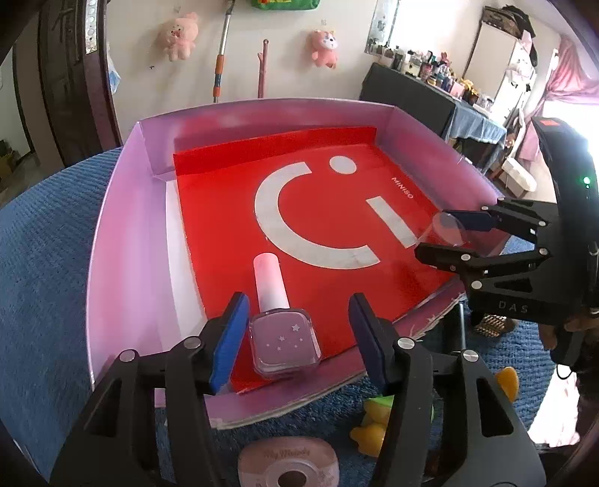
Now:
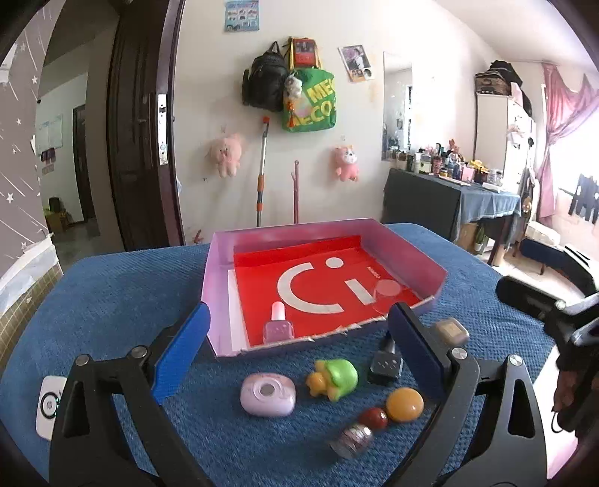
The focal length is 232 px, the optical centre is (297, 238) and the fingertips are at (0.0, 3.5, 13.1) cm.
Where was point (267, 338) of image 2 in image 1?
[264, 362]
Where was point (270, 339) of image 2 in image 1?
[273, 365]
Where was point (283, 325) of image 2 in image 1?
[292, 327]
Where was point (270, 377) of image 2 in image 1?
[293, 455]
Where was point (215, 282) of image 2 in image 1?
[142, 208]
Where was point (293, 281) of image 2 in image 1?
[281, 197]
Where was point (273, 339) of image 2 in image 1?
[279, 366]
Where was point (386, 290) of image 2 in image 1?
[442, 226]
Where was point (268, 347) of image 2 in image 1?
[282, 405]
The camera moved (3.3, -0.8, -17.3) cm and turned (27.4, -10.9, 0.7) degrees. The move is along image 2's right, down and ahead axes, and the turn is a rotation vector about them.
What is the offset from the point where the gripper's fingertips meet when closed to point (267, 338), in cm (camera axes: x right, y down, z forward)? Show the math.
Same point in image 1: (264, 362)
Lens distortion: large, but it has little effect on this depth
Without the rotation = (264, 362) rotated by (-27.4, 10.9, -0.7) degrees = (307, 573)
Disparity in y = 573 - 338 = 235 px
Pixels from centre = 573 - 238 = 335 px
Depth = (focal length * move down - pixels from centre * move ahead) / disparity = (232 * (-0.8) - 335 * (-17.3)) / 235 = (-185.6 - (-5795.5)) / 235 = 5609.9 / 235 = 23.9 cm
Right of the camera ~ -3.4 cm
Down from the camera ~ 11.1 cm
Offset = (right, down, depth) - fingertips = (-3.4, 11.1, 23.9) - (0.0, 3.5, 13.1) = (-3.4, 7.6, 10.8) cm
Would closing now pinch that exact spot? no
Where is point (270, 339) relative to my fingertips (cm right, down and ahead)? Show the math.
Same point in image 1: (273, 365)
Lens distortion: large, but it has little effect on this depth
Without the rotation = (273, 365) rotated by (-27.4, 10.9, -0.7) degrees = (321, 583)
Disparity in y = 583 - 339 = 244 px
Pixels from centre = 583 - 238 = 345 px
Depth = (focal length * move down - pixels from centre * move ahead) / disparity = (232 * (-0.8) - 345 * (-17.3)) / 244 = (-185.6 - (-5968.5)) / 244 = 5782.9 / 244 = 23.7 cm
Right of the camera ~ -2.9 cm
Down from the camera ~ 11.1 cm
Offset = (right, down, depth) - fingertips = (-2.9, 11.1, 23.7) - (0.0, 3.5, 13.1) = (-2.9, 7.6, 10.6) cm
Would closing now pinch that exact spot? no
